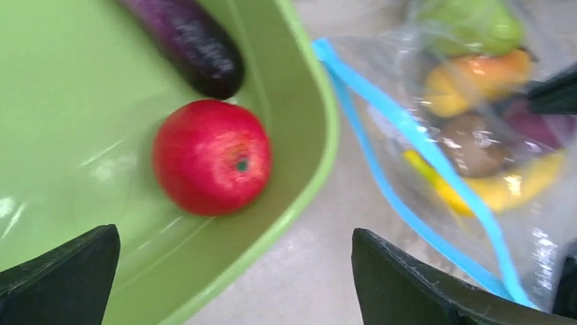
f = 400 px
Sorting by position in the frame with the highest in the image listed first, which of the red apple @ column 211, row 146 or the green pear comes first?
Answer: the green pear
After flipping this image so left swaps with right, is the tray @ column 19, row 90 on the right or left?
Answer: right
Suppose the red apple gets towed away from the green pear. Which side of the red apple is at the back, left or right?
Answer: right
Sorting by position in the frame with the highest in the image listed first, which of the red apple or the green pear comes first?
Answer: the green pear
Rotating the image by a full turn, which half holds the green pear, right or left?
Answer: right
